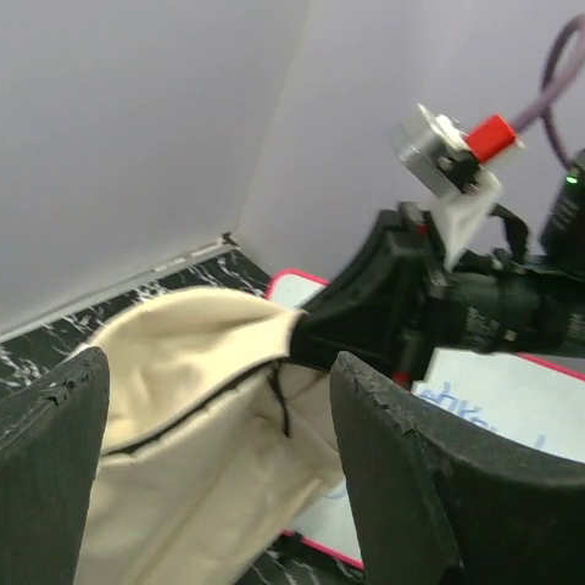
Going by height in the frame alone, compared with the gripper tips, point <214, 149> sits higher.
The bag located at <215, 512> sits 10.6 inches from the gripper's fingertips.
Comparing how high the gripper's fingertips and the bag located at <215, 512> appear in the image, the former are higher.
